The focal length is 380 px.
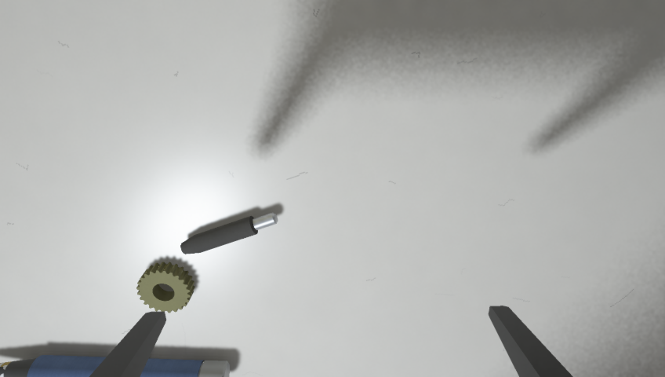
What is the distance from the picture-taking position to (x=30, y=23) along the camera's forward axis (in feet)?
0.47

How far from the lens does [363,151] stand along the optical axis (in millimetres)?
165

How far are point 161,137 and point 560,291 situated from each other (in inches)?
8.16

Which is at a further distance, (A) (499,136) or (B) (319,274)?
(B) (319,274)

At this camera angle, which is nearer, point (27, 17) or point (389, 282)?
point (27, 17)

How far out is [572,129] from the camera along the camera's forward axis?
16.2 centimetres

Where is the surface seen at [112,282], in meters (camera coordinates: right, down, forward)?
(-0.109, 0.047, 0.190)

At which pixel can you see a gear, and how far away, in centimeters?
(161, 295), 18.9 centimeters

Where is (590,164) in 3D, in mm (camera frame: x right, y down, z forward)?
(114, -11, 169)

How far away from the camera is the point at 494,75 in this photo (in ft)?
0.50

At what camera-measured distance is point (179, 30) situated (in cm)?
14.4

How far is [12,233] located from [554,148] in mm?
249

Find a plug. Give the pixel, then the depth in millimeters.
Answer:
(227,233), 170 millimeters

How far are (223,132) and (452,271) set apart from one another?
0.419ft

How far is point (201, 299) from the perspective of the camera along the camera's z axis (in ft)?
0.64

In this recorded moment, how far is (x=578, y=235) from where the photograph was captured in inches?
7.24

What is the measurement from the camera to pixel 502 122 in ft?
0.53

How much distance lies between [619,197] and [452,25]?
0.371 ft
